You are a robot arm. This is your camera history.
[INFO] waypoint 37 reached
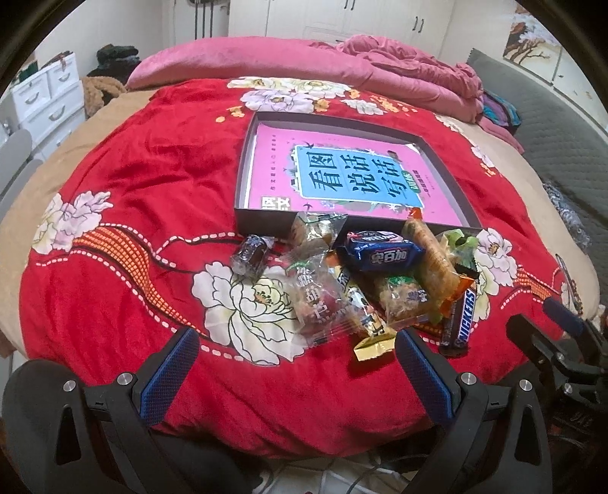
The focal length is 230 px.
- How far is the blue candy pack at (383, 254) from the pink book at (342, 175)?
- About 15.6 cm apart.
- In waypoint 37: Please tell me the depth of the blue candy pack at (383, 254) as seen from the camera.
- It's about 17.4 cm away.
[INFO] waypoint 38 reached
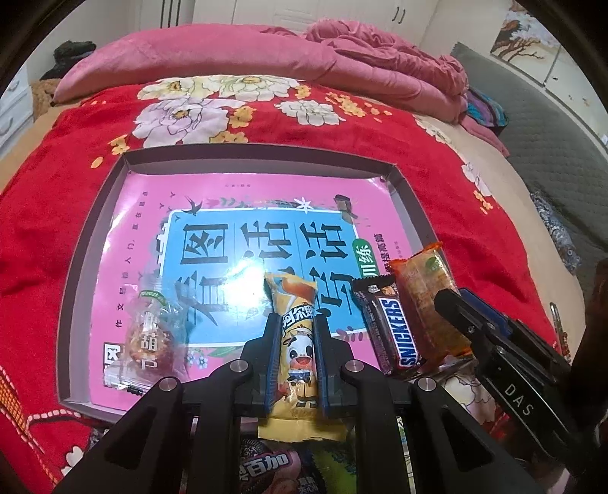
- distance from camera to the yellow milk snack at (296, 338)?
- The camera is 10.1 cm from the yellow milk snack at (296, 338).
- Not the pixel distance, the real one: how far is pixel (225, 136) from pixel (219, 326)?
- It's about 22.6 cm.
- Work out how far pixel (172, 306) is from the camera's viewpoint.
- Its depth is about 12.9 cm.
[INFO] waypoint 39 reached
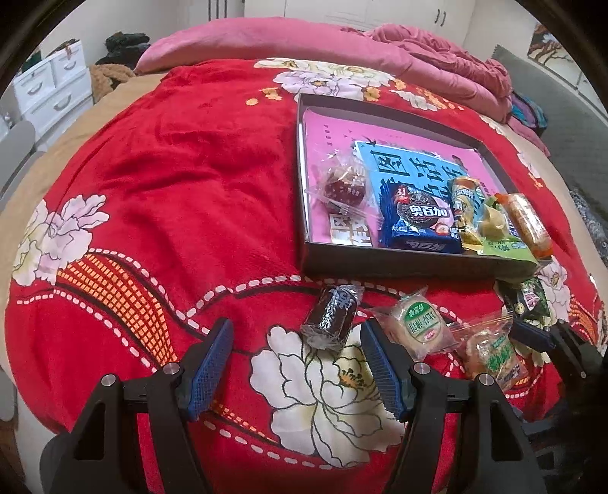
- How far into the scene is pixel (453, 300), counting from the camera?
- Pixel (453, 300) sits about 15.1 cm away.
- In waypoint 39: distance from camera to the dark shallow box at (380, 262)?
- Roughly 13.8 cm.
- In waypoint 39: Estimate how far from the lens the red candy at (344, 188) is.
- 15.8 cm, roughly.
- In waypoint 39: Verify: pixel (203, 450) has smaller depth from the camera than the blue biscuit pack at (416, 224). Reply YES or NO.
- YES
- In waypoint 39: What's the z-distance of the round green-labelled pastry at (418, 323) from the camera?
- That's 12.2 cm.
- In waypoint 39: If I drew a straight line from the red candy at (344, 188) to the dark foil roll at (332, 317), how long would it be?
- Around 9.0 cm, point to point.
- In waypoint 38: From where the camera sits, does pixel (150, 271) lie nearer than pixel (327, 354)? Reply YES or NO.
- NO
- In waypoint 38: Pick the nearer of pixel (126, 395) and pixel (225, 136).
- That would be pixel (126, 395).
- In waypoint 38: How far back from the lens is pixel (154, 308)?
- Maybe 11.5 cm.
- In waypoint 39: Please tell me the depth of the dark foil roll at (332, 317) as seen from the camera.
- Its depth is about 11.9 cm.
